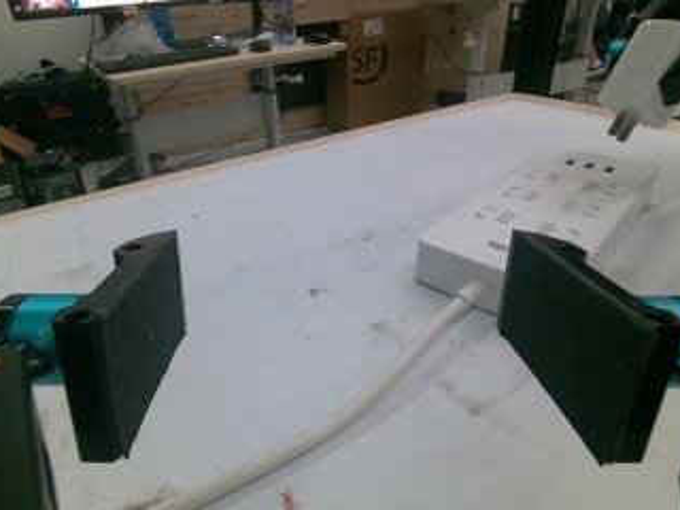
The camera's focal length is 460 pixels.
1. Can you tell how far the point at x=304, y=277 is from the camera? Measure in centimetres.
30.6 cm
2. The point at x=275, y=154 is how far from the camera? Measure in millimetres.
521 mm
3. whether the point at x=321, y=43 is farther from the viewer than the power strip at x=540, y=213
Yes
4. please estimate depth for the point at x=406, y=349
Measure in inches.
9.1 in
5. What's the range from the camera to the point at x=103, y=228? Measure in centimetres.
37.3 cm
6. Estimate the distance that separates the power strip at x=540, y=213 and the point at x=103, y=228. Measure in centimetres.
33.5 cm
